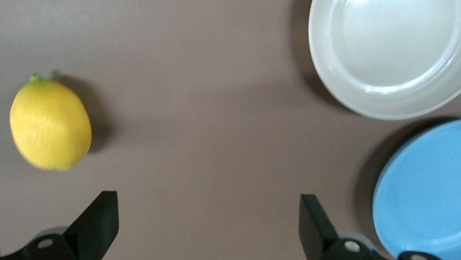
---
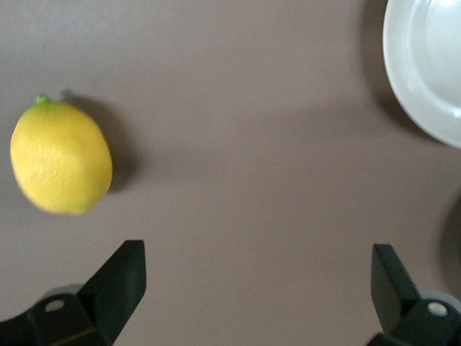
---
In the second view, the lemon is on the left.
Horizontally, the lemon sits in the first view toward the left.
